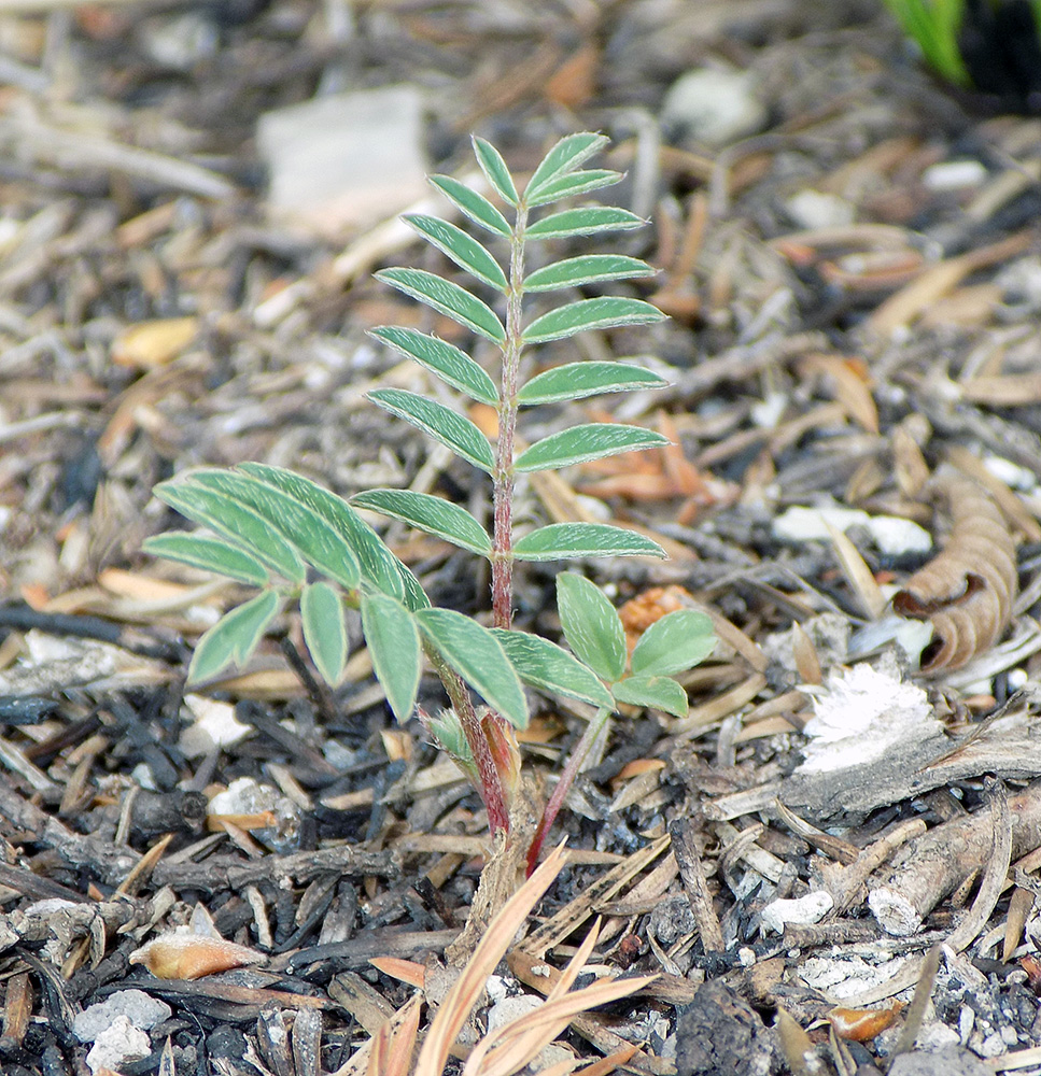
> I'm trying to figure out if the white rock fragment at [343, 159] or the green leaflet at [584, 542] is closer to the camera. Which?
The green leaflet.
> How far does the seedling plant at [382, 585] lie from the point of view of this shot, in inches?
7.9 inches.
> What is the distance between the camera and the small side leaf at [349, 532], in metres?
0.202 metres.
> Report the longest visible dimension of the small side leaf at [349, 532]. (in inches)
1.1 inches.
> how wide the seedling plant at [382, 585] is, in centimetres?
7.6 centimetres.
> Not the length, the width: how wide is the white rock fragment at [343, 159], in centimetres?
3.0 centimetres.
